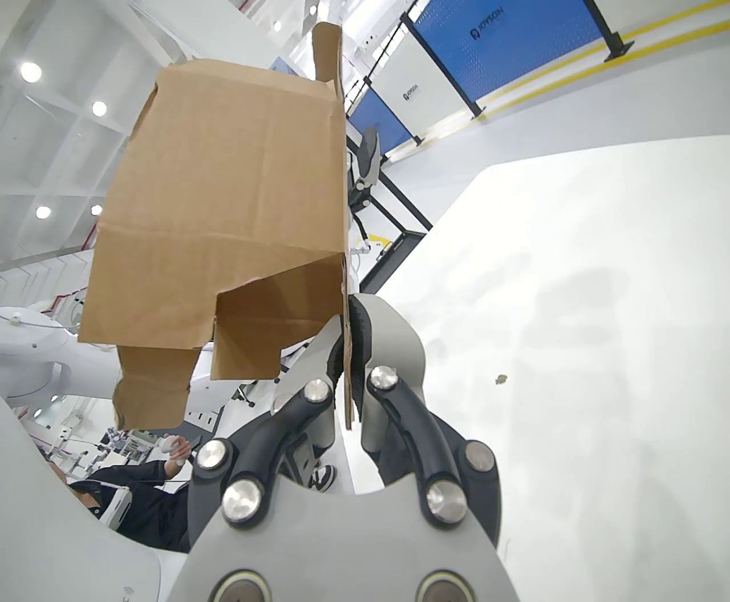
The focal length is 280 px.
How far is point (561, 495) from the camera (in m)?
0.207
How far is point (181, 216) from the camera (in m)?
0.091
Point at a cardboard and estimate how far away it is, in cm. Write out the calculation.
Pixel: (224, 220)
Opposite edges: (98, 229), (346, 223)
Apparent span = √((346 − 98)² + (229 − 223)²) = 248 px
Real span ≈ 8.0 cm
Depth = focal length × real span ÷ apparent span = 280 × 8.0 ÷ 248 = 9.0 cm
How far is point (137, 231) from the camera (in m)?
0.087
